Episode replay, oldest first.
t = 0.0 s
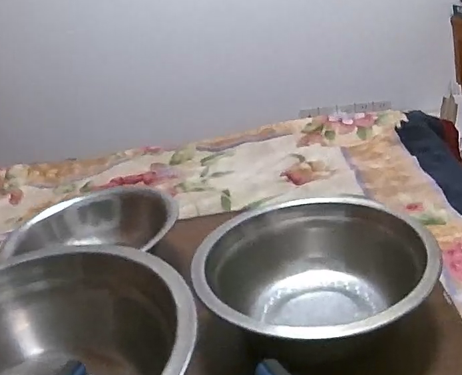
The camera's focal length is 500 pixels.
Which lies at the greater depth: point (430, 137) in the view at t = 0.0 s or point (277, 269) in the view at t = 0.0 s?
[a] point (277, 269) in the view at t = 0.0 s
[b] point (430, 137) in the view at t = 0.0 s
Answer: b
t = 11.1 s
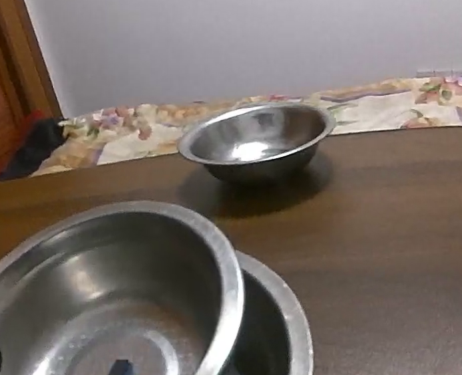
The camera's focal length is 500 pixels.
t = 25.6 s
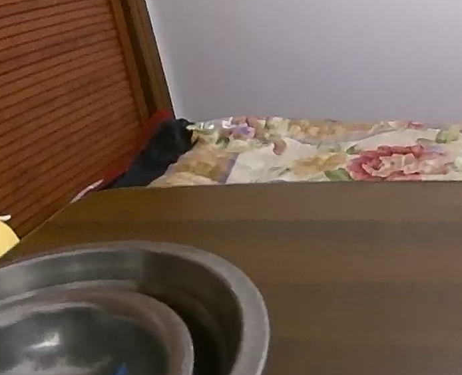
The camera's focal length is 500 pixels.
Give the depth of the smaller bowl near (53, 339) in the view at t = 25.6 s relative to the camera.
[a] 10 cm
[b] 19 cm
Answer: b
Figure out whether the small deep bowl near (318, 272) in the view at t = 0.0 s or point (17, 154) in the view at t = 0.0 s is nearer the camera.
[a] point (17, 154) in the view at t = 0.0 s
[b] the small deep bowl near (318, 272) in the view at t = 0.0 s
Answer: b
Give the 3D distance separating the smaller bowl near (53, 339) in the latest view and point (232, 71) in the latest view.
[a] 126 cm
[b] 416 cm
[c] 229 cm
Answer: c
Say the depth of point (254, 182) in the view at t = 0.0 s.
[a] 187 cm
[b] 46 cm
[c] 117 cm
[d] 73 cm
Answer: c
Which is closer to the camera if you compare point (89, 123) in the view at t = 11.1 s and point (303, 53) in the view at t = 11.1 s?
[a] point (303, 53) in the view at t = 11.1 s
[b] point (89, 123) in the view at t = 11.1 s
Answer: b
